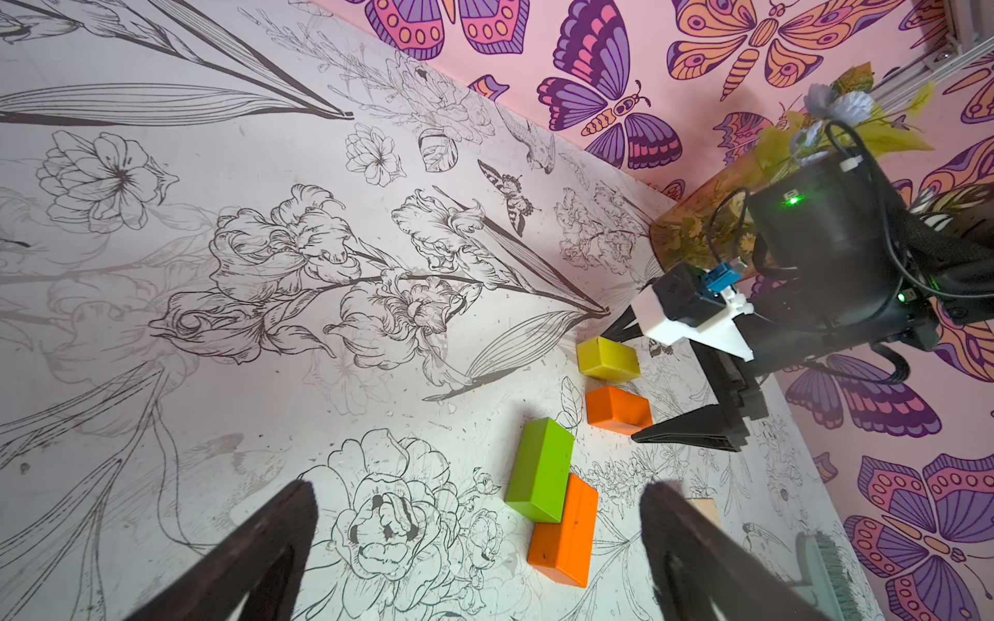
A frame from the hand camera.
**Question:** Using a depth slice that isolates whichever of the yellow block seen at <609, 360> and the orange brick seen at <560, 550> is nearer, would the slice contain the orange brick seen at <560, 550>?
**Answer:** yes

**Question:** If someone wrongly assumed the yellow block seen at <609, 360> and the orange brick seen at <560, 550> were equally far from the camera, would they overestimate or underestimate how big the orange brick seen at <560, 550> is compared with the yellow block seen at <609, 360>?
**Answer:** overestimate

